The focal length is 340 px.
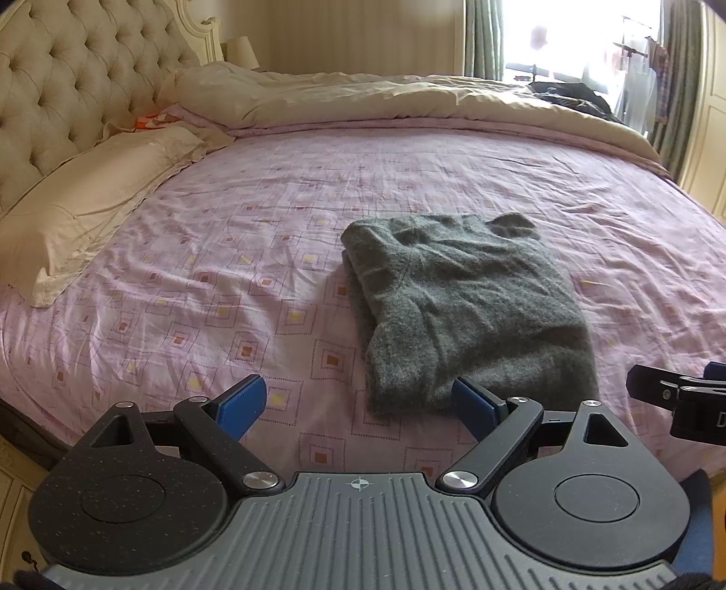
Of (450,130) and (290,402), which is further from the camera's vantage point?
(450,130)

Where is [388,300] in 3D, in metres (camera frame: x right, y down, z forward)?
(0.022, -0.002, 0.251)

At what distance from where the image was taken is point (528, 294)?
0.255 meters

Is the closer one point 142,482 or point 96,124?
point 142,482

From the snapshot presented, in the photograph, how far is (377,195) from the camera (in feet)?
1.563

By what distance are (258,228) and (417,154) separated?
1.207ft

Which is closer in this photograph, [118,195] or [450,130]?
[118,195]

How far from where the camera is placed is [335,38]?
183.3cm

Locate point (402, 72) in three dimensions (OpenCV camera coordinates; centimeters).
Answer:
(29.7, -155.4, 188.4)

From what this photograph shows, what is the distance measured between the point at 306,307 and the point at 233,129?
2.610 feet

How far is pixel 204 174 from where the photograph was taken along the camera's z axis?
24.35 inches

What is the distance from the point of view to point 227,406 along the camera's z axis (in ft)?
0.331

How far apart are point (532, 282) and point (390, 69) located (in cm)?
225.6

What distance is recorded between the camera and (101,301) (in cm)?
32.5

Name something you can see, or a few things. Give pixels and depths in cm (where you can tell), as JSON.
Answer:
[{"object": "grey knitted sweater", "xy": [472, 304], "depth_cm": 25.3}, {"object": "pink patterned bed sheet", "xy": [254, 282], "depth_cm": 33.2}, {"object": "tufted headboard", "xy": [68, 86]}, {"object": "beige duvet", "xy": [409, 100], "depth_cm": 78.5}, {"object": "cream pillow", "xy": [95, 191], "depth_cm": 48.5}]

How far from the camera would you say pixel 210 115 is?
31.79 inches

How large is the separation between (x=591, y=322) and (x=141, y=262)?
544mm

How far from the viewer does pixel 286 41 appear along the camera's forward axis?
6.303 ft
